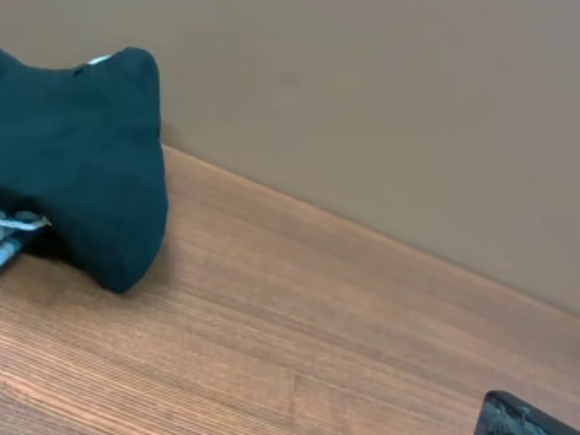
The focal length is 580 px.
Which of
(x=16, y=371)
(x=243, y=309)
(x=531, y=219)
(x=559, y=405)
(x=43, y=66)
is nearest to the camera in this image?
(x=16, y=371)

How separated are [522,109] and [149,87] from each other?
0.367m

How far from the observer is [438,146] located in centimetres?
62.1

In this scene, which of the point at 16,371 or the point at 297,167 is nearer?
the point at 16,371

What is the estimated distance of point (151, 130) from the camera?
16.95 inches

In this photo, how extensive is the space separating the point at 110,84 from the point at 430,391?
1.132 feet

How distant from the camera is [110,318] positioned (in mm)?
353

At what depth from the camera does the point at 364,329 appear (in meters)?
0.486

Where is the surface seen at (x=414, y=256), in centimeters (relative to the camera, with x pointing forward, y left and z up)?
(65.7, -13.2, -4.3)

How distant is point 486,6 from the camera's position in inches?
21.76

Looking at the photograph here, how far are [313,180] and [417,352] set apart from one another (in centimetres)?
22.5

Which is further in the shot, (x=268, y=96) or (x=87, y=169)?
(x=268, y=96)

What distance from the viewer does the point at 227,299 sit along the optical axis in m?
0.429

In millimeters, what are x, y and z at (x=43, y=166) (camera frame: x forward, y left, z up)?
(321, 145, 30)

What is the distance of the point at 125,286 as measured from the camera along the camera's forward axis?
1.210 feet

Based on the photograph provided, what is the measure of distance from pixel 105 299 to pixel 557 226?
1.669 ft

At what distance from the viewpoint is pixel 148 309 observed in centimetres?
37.7

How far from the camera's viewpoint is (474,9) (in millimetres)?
554

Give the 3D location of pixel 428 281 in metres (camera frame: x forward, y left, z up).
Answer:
(0.620, -0.139, -0.066)

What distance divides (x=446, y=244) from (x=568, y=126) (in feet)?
0.555

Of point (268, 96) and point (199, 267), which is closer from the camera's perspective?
point (199, 267)

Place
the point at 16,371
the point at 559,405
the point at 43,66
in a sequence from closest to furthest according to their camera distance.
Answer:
1. the point at 16,371
2. the point at 559,405
3. the point at 43,66

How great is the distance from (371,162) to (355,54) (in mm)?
117
